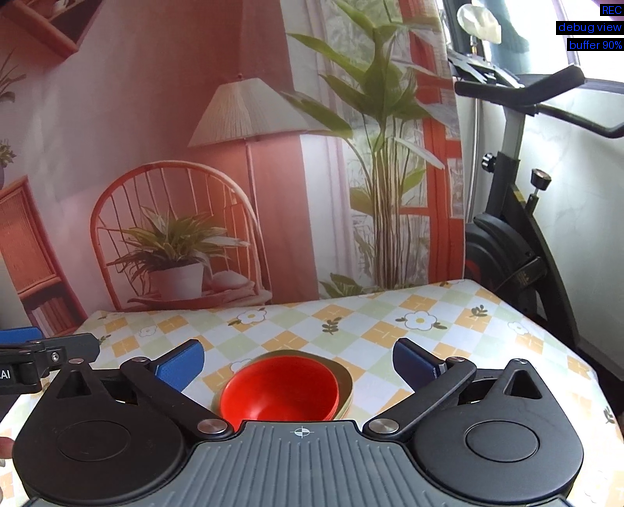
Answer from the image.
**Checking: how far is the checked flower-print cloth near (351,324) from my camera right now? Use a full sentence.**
The checked flower-print cloth near (351,324) has a depth from the camera of 49.5 centimetres.

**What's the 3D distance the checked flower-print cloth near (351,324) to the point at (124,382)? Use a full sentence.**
The actual distance between the checked flower-print cloth near (351,324) and the point at (124,382) is close to 44.9 centimetres.

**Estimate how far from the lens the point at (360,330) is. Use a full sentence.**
From the lens, the point at (360,330) is about 47.7 centimetres away.

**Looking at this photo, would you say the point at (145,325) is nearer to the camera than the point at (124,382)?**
no

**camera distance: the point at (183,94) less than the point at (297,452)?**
no

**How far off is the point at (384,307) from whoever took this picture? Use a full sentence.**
In this image, the depth of the point at (384,307) is roughly 52.9 centimetres.

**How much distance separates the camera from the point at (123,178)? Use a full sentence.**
From the viewpoint of this photo, the point at (123,178) is 53.3 centimetres away.

